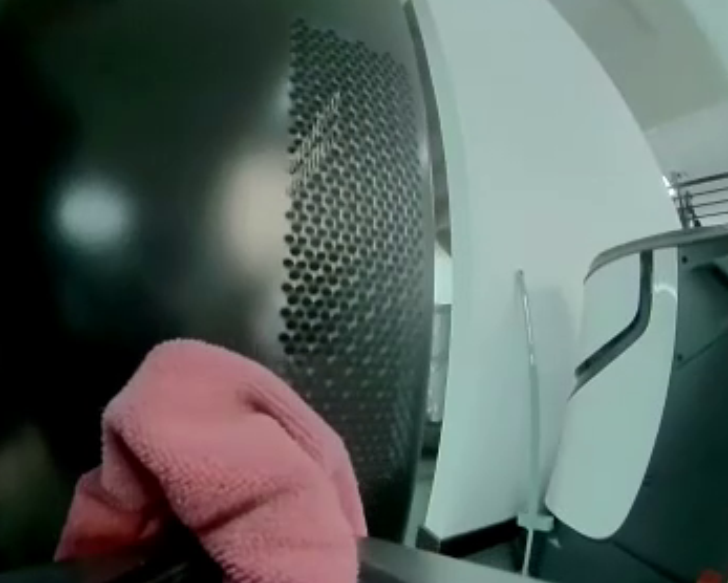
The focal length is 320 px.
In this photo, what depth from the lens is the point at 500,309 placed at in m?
1.117

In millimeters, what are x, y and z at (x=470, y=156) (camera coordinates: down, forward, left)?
(-471, 1167, -385)

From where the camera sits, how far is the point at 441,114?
4.138ft

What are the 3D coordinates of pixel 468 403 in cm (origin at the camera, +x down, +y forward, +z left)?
(34.5, 102.9, -35.5)

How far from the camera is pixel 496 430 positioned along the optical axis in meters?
1.060

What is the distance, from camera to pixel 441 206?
112.24 inches

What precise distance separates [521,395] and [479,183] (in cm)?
73.4

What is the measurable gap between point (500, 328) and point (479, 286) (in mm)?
159

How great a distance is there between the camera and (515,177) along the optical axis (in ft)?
4.179

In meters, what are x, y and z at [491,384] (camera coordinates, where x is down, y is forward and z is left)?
(0.289, 1.065, -0.437)

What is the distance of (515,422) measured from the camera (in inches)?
43.50

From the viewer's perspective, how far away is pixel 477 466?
1.016 m

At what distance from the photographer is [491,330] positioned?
3.568 ft

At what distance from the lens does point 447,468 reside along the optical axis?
1.029m
